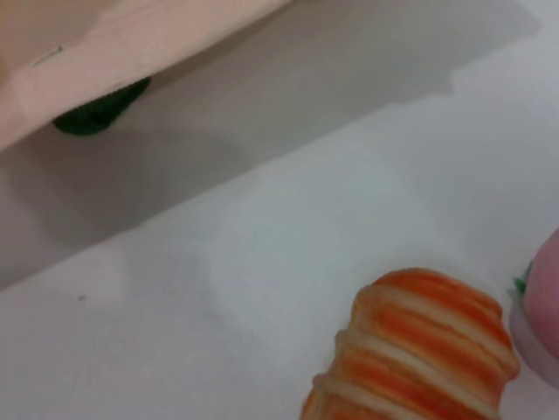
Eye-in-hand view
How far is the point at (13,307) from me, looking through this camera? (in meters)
0.192
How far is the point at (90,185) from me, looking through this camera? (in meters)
0.208
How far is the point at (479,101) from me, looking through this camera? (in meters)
0.221
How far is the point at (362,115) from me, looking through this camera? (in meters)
0.219
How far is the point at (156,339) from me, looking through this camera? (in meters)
0.191
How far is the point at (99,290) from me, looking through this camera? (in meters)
0.196
